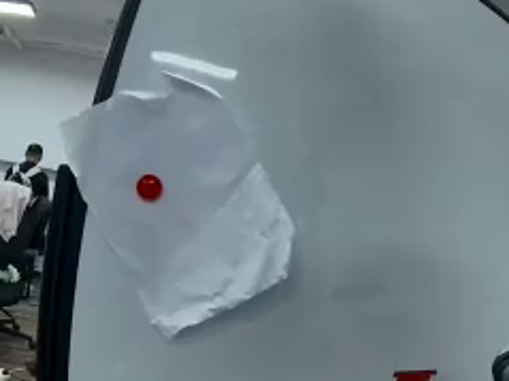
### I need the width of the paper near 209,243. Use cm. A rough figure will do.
21 cm

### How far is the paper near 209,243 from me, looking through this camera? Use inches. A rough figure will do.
15 in

